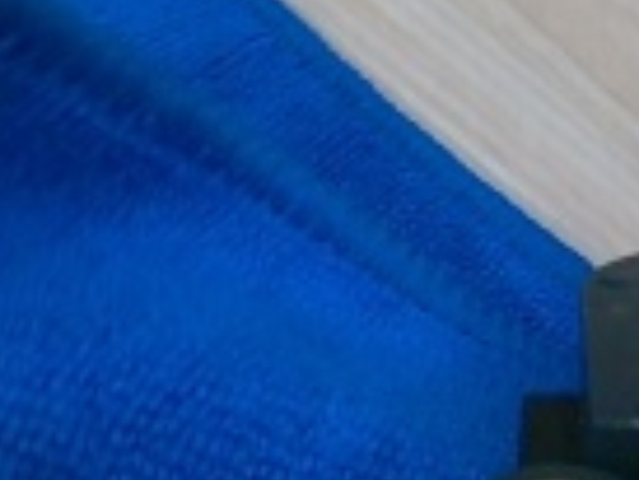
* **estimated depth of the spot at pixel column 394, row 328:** 13.9 cm
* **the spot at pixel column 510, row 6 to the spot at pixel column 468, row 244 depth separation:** 2.8 cm
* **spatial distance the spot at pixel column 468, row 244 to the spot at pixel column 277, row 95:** 4.3 cm
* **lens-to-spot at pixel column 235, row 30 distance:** 17.7 cm
